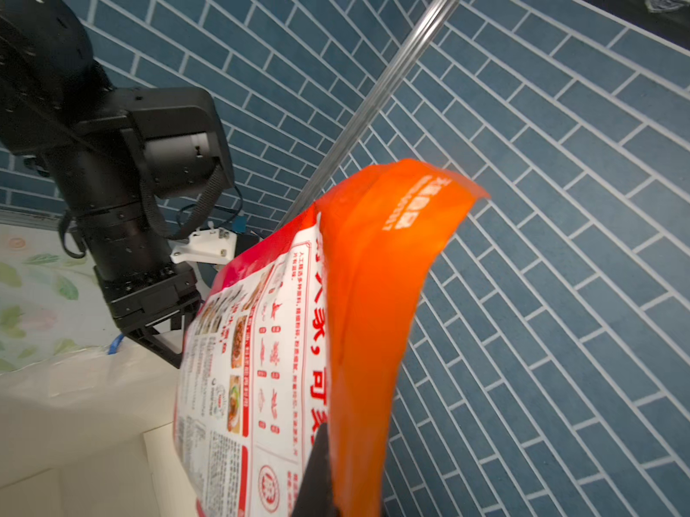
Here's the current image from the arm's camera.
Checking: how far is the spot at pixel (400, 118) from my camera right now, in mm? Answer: 699mm
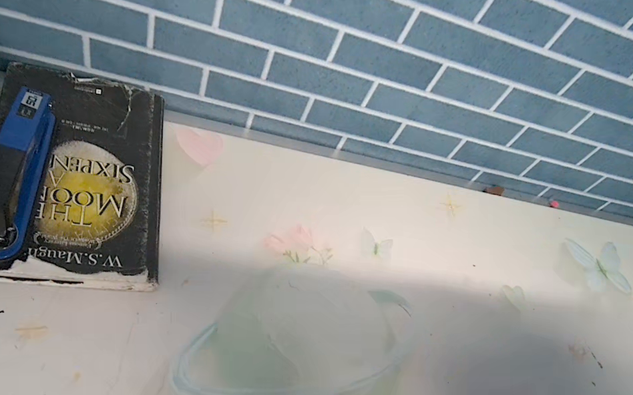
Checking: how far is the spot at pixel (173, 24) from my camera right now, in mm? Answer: 481mm
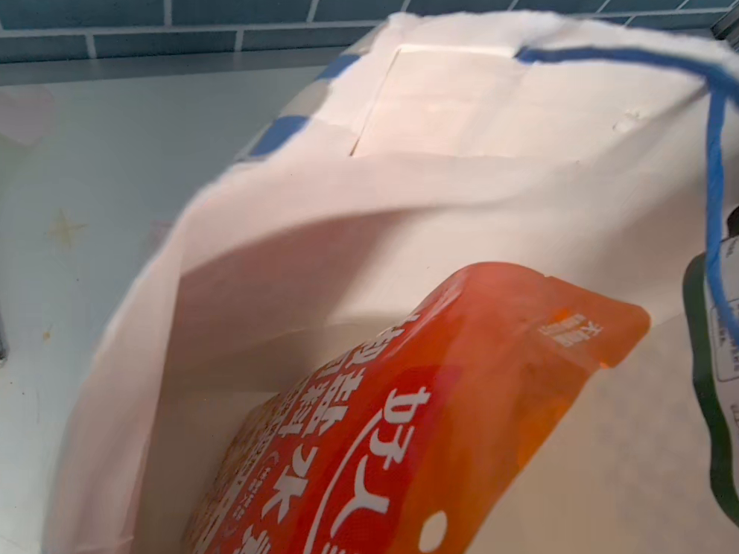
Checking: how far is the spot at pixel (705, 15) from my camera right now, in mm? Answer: 672mm
